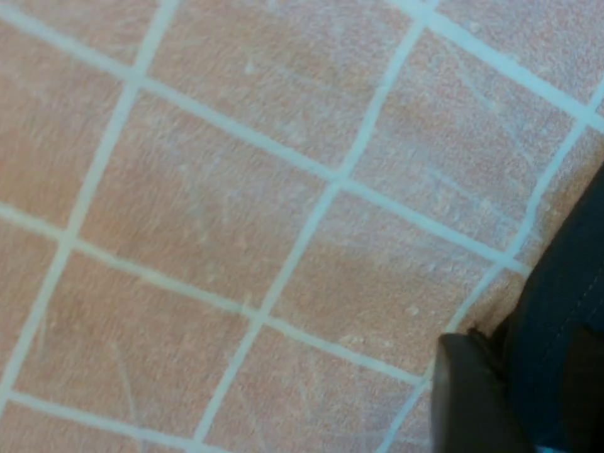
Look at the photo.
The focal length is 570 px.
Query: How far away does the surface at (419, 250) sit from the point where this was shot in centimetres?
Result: 14.1 cm
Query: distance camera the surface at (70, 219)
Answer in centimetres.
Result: 12.8 cm
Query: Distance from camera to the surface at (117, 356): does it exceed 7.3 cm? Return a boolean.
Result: True
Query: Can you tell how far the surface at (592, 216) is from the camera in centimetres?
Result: 14.1 cm
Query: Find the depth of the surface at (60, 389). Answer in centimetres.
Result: 14.0 cm
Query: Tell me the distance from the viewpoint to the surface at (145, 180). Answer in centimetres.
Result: 12.7 cm
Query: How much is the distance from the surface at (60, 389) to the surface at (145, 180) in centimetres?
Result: 5.7 cm
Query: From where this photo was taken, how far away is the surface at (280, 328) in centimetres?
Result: 14.3 cm
